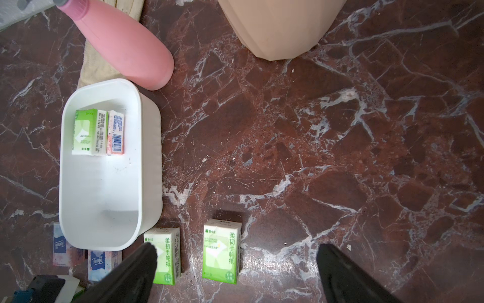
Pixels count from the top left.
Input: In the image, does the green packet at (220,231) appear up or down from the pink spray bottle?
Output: down
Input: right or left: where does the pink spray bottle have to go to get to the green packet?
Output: right
